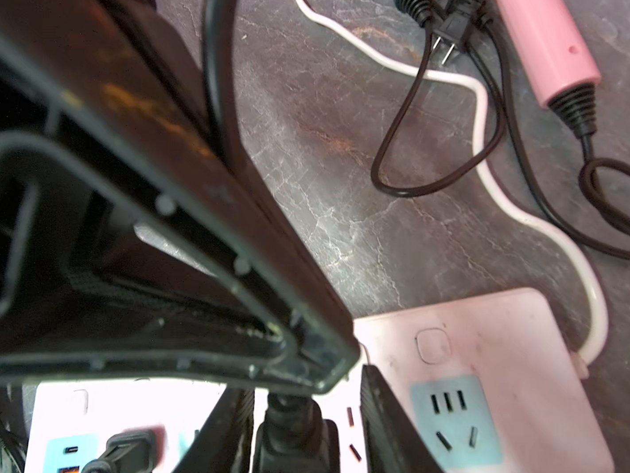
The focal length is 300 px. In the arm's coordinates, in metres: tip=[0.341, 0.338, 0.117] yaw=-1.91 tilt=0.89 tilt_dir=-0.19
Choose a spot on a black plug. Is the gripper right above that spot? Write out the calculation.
Black plug: at (292, 443)
Where the gripper would land: (308, 385)
Offset right in the image ≈ 0.000 m
Offset up in the image ≈ -0.011 m
Image right, in the arm's axes = (cos(yaw), sin(yaw)) = (cos(-1.91), sin(-1.91)) = (-0.333, -0.943)
Image up, in the arm's axes = (-sin(yaw), cos(yaw)) = (0.943, -0.333)
Move = offset right × image right + offset up × image up = 0.000 × (-0.333, -0.943) + (-0.011) × (0.943, -0.333) = (-0.010, 0.004) m
New position = tip + move = (0.341, 0.338) + (-0.010, 0.004) = (0.331, 0.342) m
Distance to move = √((-0.010)² + 0.004²) = 0.011 m
Lined up (within 0.02 m)? 0.011 < 0.02, so yes
